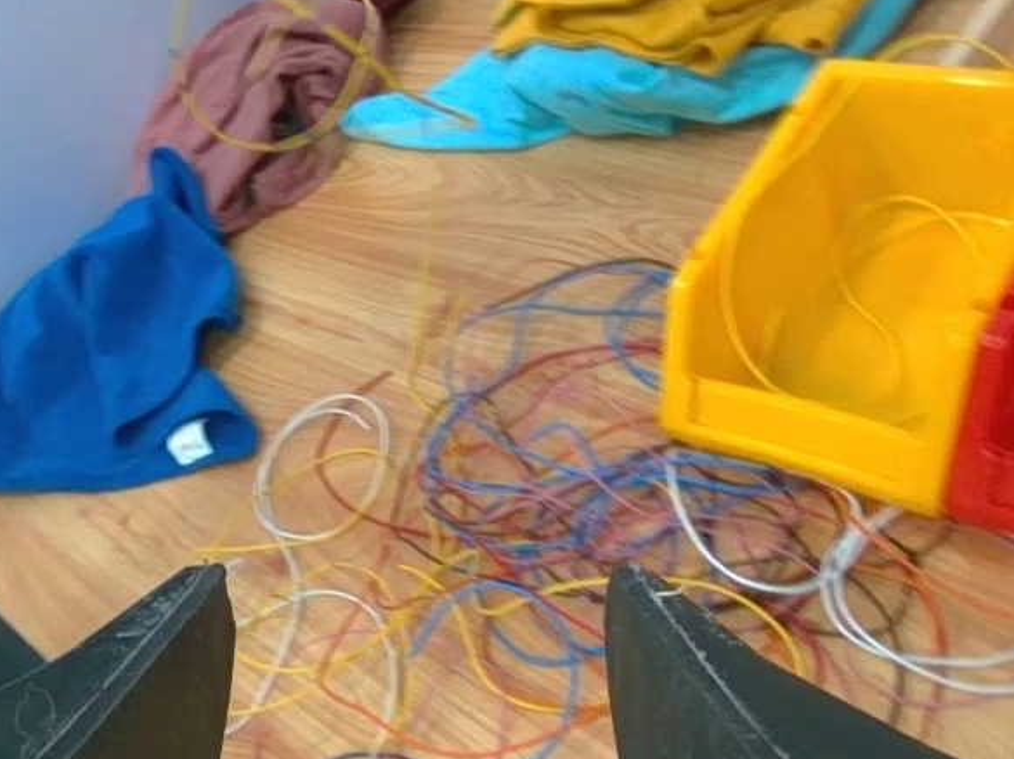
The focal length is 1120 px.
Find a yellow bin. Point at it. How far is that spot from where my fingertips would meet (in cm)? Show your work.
Where the fingertips would meet: pixel (412, 592), depth ≈ 14.9 cm
Yellow bin: pixel (851, 262), depth ≈ 52.2 cm
Forward = object depth − fingertip depth = 52.2 − 14.9 = 37.3 cm
Right of the fingertips ≈ 20.4 cm
Down from the fingertips ≈ -11.1 cm
Straight-line distance = √(forward² + right² + down²) = √(37.3² + 20.4² + (-11.1)²) = 43.9 cm
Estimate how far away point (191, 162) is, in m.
0.800
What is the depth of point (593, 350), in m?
0.570
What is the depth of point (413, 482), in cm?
57.4
